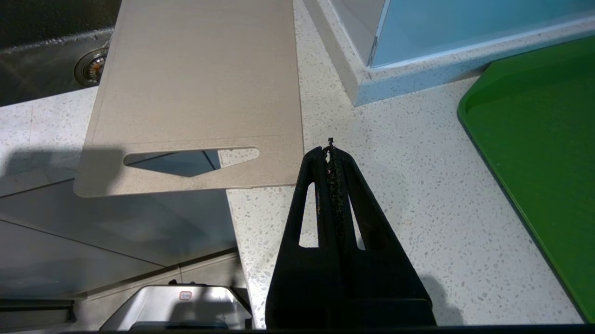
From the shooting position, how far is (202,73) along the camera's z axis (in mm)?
405

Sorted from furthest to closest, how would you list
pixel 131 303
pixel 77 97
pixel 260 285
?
pixel 131 303 → pixel 77 97 → pixel 260 285

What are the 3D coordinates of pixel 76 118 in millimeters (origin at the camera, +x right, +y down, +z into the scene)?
(-284, -65, 380)

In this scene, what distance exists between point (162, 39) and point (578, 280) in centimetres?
58.0

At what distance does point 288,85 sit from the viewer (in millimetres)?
399

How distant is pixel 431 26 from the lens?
31.7 cm

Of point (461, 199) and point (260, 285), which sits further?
point (461, 199)

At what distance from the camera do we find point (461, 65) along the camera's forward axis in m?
0.373

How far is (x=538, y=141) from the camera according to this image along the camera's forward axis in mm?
371

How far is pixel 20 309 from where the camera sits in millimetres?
926

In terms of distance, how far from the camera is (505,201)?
34.1 centimetres

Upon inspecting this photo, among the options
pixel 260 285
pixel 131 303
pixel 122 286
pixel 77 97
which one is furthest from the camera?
pixel 122 286

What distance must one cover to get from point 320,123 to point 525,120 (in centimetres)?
26.5

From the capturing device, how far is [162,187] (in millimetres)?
339

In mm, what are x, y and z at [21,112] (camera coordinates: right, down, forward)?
(-355, -73, 382)

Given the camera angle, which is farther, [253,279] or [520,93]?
[520,93]

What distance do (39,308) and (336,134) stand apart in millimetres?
1210

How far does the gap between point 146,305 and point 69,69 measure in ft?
2.247

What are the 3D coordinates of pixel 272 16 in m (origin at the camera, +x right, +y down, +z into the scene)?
(-0.040, -0.232, 0.449)

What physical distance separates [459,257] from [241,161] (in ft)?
0.869

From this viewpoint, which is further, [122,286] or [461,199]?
[122,286]

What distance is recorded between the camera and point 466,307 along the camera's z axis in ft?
0.969

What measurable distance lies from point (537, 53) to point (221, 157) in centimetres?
43.1
